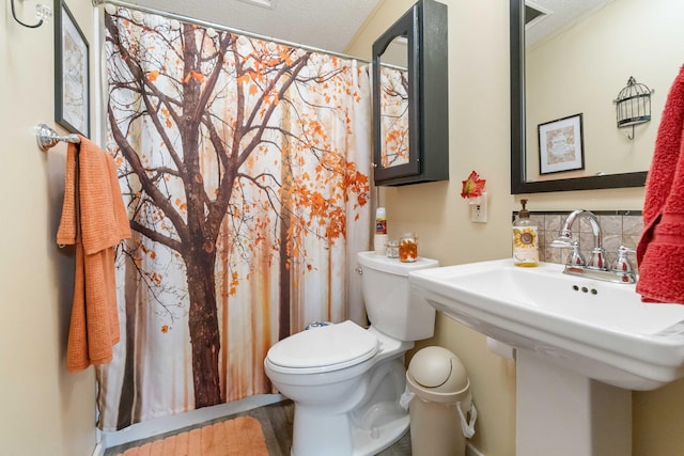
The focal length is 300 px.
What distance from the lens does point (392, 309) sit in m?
1.33

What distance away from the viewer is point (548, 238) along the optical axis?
0.92 metres

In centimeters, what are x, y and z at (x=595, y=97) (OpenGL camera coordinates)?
(71, 36, -82)

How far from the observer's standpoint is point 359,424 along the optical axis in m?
1.34

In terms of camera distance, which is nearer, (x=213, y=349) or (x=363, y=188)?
(x=213, y=349)

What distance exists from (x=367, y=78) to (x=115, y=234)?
58.0 inches

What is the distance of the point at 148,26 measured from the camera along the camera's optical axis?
1291 mm

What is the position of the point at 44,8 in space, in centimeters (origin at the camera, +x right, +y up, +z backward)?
(-65, 48, -65)

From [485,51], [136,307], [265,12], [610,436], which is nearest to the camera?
[610,436]

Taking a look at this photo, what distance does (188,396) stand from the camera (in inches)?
55.1

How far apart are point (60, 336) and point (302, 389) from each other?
0.79 metres

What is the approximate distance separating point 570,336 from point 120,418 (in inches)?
66.2

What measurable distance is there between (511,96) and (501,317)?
0.81 metres

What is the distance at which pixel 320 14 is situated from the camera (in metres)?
1.75

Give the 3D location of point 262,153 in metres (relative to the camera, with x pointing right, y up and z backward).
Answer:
(-0.40, 0.38, -1.50)

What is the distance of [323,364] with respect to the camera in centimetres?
109

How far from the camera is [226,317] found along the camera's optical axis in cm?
146

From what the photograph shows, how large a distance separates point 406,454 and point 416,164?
1.25 metres

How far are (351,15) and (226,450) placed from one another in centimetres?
237

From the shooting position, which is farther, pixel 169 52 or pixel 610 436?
pixel 169 52

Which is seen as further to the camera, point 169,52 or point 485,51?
point 169,52

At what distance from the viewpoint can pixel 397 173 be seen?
139 centimetres

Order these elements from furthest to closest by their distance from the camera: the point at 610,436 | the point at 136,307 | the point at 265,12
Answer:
the point at 265,12, the point at 136,307, the point at 610,436
